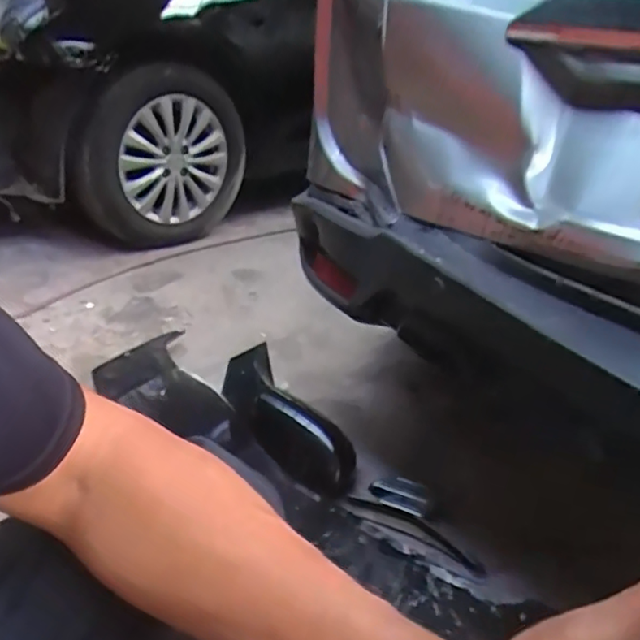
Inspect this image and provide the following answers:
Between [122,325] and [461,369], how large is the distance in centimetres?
100.5

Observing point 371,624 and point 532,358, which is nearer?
point 371,624

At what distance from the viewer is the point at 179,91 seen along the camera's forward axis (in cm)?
174.3

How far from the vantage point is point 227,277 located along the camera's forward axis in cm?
176.9

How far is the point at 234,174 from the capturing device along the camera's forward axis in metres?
2.044

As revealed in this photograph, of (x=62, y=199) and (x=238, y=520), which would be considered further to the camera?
(x=62, y=199)

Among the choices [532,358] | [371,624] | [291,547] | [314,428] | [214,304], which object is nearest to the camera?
[371,624]

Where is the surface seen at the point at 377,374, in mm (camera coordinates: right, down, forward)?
(134, 128, 1384)

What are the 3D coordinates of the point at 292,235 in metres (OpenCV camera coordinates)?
(-0.093, -0.286, 2.016)

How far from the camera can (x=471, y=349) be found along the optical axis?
2.171 ft

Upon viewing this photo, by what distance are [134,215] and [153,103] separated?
33.3 cm

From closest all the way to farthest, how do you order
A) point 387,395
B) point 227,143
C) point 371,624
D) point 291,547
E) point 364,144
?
point 371,624
point 291,547
point 364,144
point 387,395
point 227,143

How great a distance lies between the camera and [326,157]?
1004 millimetres

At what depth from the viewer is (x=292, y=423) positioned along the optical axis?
1.048 meters

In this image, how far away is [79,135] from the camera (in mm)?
1678

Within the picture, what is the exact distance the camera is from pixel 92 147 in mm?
1701

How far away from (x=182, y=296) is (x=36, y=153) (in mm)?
645

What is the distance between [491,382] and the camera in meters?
0.698

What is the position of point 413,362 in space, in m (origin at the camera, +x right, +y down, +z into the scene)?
(0.208, 0.095, 1.314)

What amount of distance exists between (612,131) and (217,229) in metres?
1.620

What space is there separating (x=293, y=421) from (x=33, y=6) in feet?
3.934

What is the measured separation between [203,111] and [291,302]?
25.74 inches
